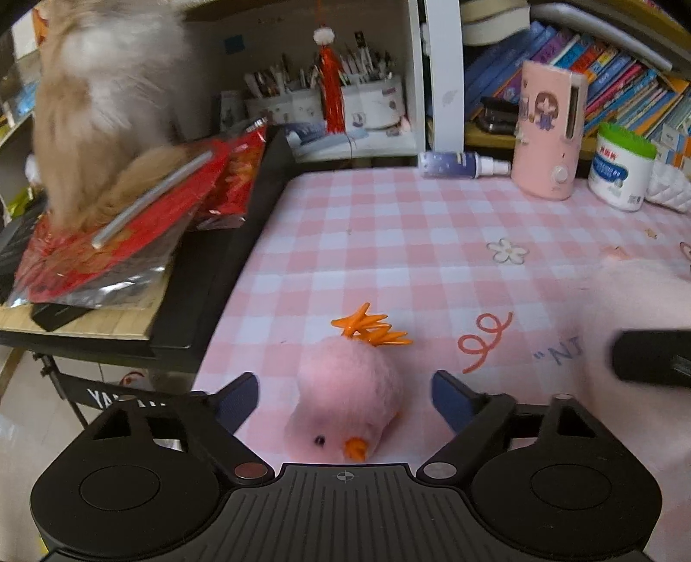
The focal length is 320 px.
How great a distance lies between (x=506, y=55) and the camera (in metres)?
0.338

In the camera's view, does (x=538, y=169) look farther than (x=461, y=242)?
Yes

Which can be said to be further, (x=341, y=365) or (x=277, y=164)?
(x=277, y=164)

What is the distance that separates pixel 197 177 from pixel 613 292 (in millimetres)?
431

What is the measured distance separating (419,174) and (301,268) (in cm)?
21.9

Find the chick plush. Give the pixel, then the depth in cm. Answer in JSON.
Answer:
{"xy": [350, 393], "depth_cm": 14.6}

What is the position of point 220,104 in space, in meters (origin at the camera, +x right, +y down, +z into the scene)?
(-0.228, -0.348, 0.473)

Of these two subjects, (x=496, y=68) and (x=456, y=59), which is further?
(x=496, y=68)

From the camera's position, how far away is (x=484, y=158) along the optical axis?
359 millimetres

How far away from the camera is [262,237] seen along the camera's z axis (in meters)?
0.330

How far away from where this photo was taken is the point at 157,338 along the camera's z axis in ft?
0.777

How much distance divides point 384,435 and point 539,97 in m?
0.364

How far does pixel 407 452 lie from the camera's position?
0.165 metres

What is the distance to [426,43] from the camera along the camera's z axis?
0.298 m

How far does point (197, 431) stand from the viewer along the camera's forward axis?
0.236 feet

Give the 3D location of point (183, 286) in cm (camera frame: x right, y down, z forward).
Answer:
(-14.5, -1.1, 26.1)

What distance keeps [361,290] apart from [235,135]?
28.7 cm

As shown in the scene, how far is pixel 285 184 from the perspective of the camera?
0.412m
